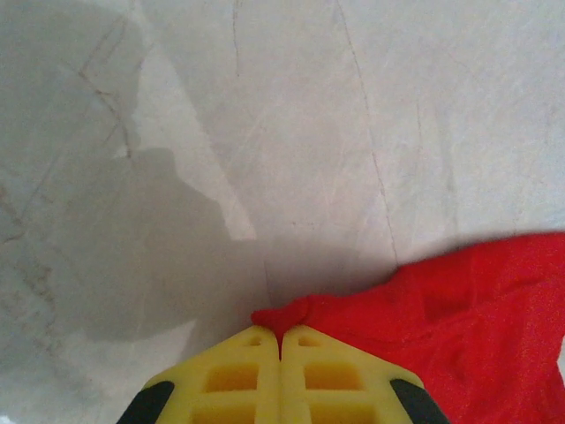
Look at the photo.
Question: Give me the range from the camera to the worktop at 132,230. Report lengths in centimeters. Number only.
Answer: 8.0

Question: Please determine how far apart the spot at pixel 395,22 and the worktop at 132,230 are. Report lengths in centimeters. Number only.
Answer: 9.1

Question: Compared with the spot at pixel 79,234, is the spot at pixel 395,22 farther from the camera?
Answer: Yes.

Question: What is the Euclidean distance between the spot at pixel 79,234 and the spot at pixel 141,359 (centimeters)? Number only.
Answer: 3.9

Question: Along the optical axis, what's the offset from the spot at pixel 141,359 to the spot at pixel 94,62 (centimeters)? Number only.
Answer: -2.6

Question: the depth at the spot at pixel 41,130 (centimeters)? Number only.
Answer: 6.5

